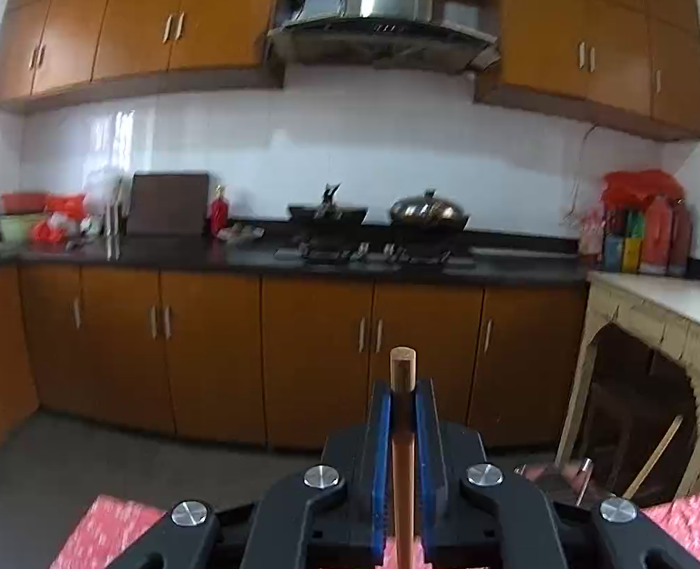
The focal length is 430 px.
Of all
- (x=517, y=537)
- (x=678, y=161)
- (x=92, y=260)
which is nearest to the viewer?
(x=517, y=537)

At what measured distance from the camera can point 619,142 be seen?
1803mm

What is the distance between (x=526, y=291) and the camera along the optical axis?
4.580 ft

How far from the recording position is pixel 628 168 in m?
1.827

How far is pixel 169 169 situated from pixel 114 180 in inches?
11.82

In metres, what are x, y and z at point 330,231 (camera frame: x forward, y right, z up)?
(1.591, -0.072, 0.198)

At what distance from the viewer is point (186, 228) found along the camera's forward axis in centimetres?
185.1

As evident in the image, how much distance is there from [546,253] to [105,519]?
6.575 feet

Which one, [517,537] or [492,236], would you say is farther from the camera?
[492,236]

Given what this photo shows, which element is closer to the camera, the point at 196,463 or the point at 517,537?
the point at 517,537

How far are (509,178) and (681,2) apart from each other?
1.371 m

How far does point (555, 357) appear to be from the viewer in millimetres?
1451

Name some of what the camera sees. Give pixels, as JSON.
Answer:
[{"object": "wooden chopstick", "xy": [403, 528]}]

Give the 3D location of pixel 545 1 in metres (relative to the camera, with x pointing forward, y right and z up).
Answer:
(1.340, 0.758, 1.169)

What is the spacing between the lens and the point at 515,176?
1862 mm

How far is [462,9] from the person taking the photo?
1.695 meters

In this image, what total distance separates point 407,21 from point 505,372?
132.9cm

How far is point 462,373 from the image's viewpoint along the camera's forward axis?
4.822ft
